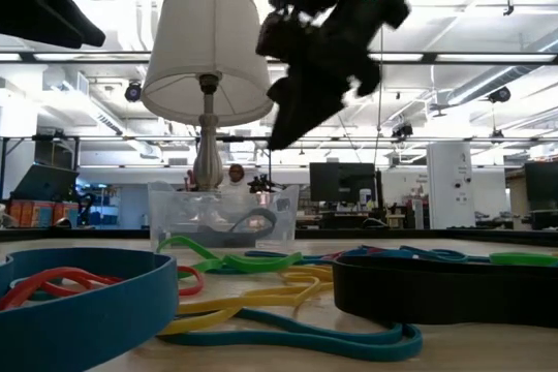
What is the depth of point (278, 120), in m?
0.39
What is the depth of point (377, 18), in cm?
36.2
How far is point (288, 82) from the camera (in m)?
0.41
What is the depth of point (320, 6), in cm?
38.4
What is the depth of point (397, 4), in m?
0.37
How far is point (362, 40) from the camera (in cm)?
35.9
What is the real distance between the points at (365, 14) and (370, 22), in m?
0.01
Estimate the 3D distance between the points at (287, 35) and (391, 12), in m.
0.13
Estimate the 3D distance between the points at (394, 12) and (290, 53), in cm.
12.8
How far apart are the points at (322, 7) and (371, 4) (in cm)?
5.3
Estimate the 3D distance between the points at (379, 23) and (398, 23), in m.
0.04
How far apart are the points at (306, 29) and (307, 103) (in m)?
0.07
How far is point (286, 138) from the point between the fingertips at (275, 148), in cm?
2.4
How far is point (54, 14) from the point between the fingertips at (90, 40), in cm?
3.1
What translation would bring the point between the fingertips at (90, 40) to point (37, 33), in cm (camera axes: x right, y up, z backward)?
-2.8, -0.5, 2.3
